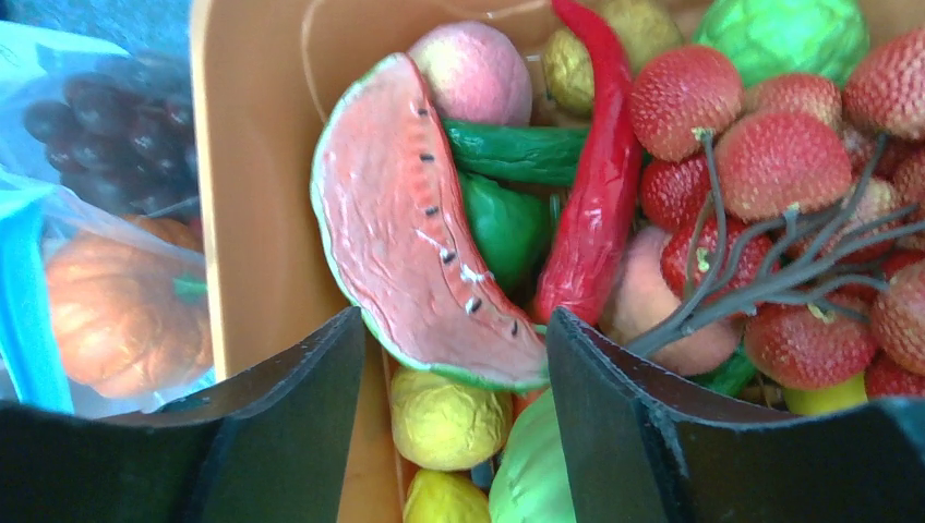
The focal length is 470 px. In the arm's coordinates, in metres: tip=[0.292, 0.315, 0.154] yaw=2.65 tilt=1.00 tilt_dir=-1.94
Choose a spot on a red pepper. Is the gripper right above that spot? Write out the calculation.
Red pepper: pixel (583, 264)
Spot straight below the gripper: (479, 314)
Gap right in the picture ≈ 0.042 m
Gap up in the picture ≈ 0.020 m
Picture right, in the arm's axes = (cos(yaw), sin(yaw)) = (cos(2.65), sin(2.65)) = (-0.882, 0.472)
Picture up, in the arm's axes = (-sin(yaw), cos(yaw)) = (-0.472, -0.882)
Move = gap right × picture right + gap up × picture up = 0.042 × (-0.882, 0.472) + 0.020 × (-0.472, -0.882) = (-0.046, 0.002) m
Target = tip + move = (0.292, 0.315) + (-0.046, 0.002) = (0.246, 0.317) m
Length of the move = √((-0.046)² + 0.002²) = 0.046 m
Lined up (within 0.02 m)? 0.046 ≥ 0.02, so no
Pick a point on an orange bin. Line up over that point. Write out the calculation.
Orange bin: pixel (284, 51)
Spot straight below the gripper: (479, 314)
Gap right in the picture ≈ -0.067 m
Gap up in the picture ≈ 0.100 m
Picture right, in the arm's axes = (cos(yaw), sin(yaw)) = (cos(2.65), sin(2.65)) = (-0.882, 0.472)
Picture up, in the arm's axes = (-sin(yaw), cos(yaw)) = (-0.472, -0.882)
Move = gap right × picture right + gap up × picture up = -0.067 × (-0.882, 0.472) + 0.100 × (-0.472, -0.882) = (0.012, -0.120) m
Target = tip + move = (0.292, 0.315) + (0.012, -0.120) = (0.304, 0.195) m
Length of the move = √(0.012² + (-0.120)²) = 0.121 m
Lined up before the move (within 0.02 m)? 0.121 ≥ 0.02, so no
